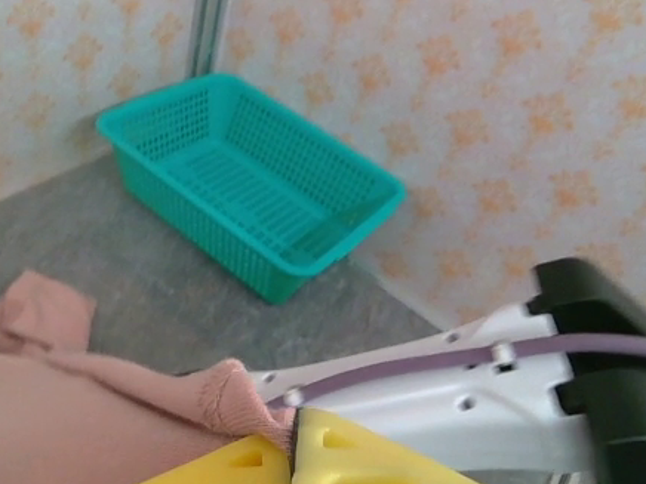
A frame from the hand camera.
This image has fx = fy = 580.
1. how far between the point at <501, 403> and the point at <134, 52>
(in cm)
71.2 cm
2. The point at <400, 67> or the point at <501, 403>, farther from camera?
The point at <400, 67>
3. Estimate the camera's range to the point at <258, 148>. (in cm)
89.0 cm
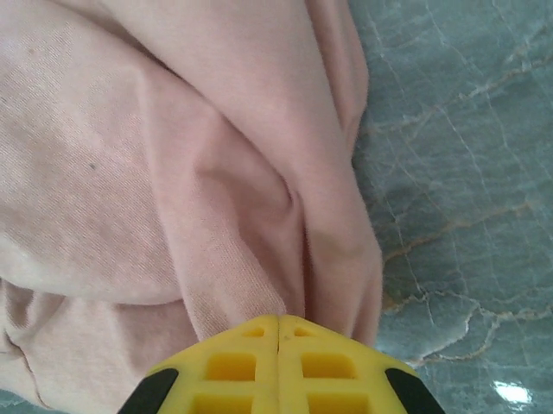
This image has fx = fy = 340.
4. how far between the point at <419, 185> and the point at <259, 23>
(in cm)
8.7 cm
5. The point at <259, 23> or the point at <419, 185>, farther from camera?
The point at <419, 185>
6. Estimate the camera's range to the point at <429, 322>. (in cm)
13.6 cm
